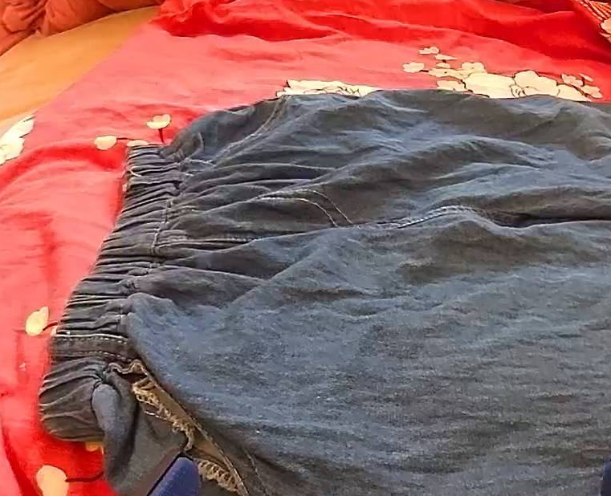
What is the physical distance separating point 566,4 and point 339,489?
644 mm

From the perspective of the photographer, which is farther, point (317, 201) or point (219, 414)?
point (317, 201)

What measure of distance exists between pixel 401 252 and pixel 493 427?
3.92 inches

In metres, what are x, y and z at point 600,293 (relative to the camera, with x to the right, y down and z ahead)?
(0.144, 0.019, 0.212)

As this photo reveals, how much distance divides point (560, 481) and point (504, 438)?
2.7 cm

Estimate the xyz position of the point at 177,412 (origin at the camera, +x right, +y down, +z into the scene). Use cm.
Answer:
(-4.5, 5.4, 15.8)

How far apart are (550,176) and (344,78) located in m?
0.23

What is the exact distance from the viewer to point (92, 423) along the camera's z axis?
161 mm

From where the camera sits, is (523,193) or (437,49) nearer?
(523,193)

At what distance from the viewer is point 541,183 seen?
0.900ft

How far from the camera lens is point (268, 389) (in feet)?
0.54

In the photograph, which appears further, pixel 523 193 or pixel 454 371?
pixel 523 193

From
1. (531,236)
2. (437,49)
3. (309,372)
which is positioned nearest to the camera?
(309,372)

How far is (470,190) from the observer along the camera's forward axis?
0.882 feet

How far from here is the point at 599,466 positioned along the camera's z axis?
147mm

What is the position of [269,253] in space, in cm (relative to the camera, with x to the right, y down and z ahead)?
(-1.7, 0.2, 23.3)

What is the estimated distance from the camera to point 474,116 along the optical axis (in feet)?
1.19

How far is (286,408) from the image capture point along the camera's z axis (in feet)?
0.52

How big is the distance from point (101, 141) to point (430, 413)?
1.024 feet

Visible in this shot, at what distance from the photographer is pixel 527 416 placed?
0.537 ft

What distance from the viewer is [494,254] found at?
0.777 ft

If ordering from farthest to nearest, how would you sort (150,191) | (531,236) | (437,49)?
(437,49) → (150,191) → (531,236)

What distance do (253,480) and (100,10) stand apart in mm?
809
